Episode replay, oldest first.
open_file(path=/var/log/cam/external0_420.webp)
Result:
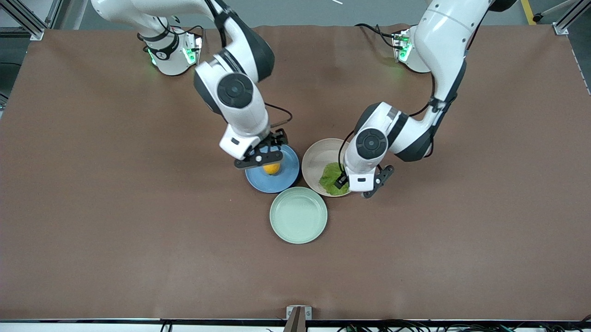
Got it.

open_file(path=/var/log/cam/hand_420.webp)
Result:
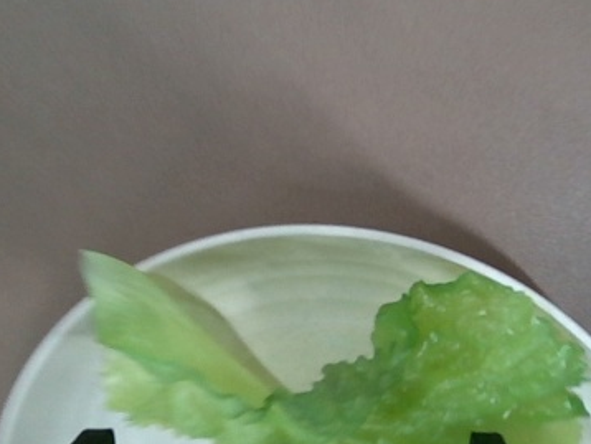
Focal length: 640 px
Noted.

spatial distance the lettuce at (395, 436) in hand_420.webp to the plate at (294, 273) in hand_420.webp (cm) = 5.8
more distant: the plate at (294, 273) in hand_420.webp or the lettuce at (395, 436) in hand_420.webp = plate
